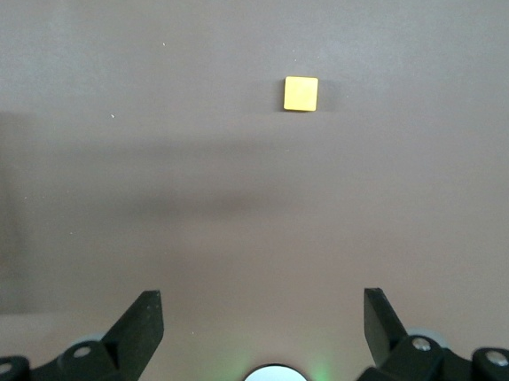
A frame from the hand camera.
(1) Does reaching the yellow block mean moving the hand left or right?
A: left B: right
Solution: B: right
